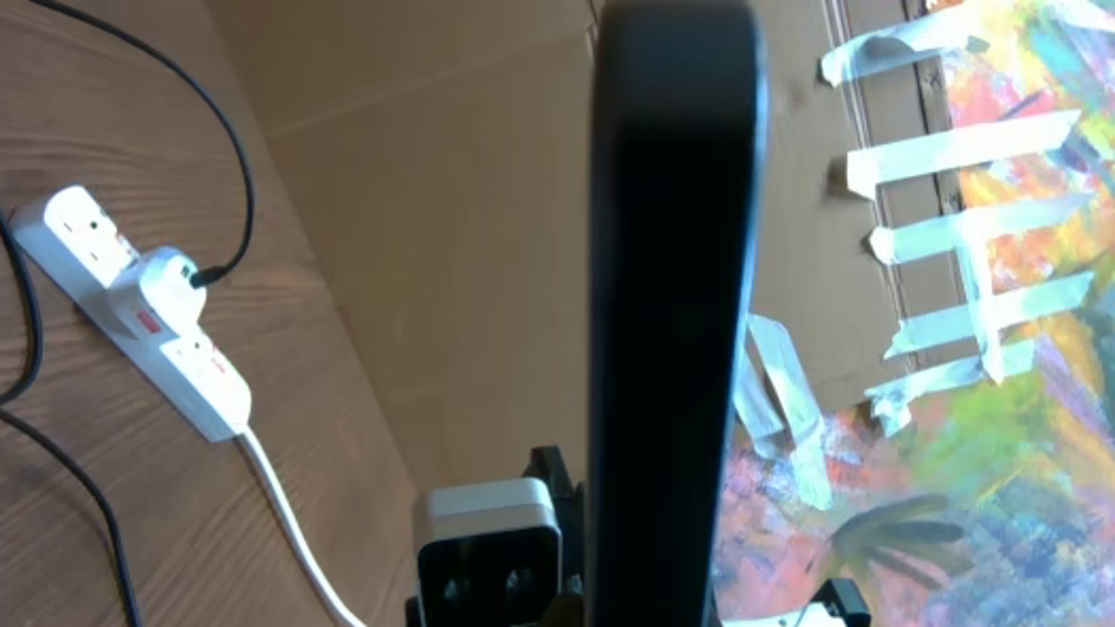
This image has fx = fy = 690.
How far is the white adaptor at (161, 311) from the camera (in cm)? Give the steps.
Physical size ≈ 19.6 cm
Opposite edges: (51, 197), (250, 403)
Apparent size = sqrt((250 - 51)^2 + (403 - 197)^2) = 286 px
Depth = focal length * physical size / apparent size = 690 * 19.6 / 286 = 47.3 cm
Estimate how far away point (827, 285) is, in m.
0.965
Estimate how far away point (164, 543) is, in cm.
45.3
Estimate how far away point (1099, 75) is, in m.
0.909
